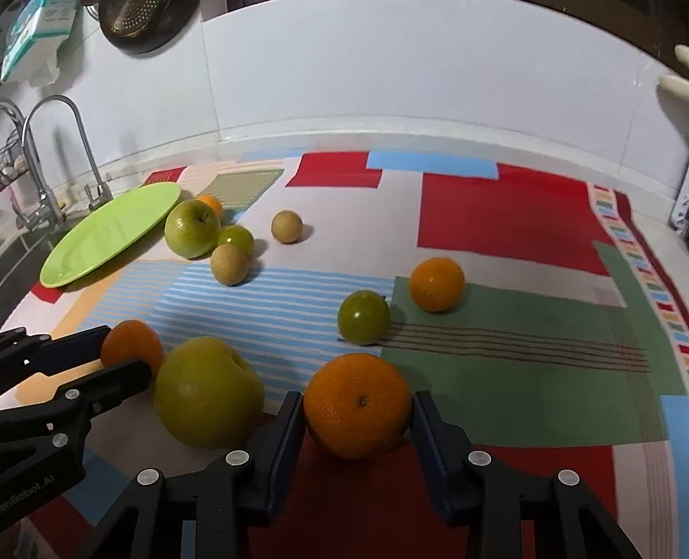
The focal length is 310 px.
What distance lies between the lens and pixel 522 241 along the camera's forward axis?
9.24 inches

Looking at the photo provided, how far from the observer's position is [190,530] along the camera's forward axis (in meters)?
0.090

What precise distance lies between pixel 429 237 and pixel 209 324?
0.177m

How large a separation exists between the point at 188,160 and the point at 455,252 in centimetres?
43.9

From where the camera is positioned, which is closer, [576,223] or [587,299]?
[587,299]

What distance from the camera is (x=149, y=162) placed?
455mm

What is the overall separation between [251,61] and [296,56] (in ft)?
0.215

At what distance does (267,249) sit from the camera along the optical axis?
0.246 meters

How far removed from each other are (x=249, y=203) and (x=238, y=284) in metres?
0.139

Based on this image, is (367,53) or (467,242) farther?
(367,53)

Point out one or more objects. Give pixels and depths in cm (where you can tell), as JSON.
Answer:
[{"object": "big yellow-green fruit", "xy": [209, 392], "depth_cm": 10.3}, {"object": "white kitchen counter", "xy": [656, 231]}]

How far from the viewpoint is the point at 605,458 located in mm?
94

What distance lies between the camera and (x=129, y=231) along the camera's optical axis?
309mm

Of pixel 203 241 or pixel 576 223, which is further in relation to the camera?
pixel 576 223

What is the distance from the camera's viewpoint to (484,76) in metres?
0.291

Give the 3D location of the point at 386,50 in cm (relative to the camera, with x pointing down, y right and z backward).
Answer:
(-28.2, 4.6, -30.2)

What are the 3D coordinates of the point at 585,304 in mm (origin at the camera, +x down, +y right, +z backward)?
(12, 173, -175)

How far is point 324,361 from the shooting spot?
0.525ft
